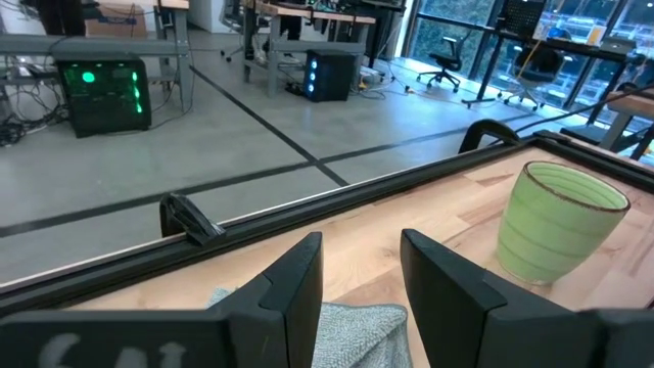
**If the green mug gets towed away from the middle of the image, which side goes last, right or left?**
left

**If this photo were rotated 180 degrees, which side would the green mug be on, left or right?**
left

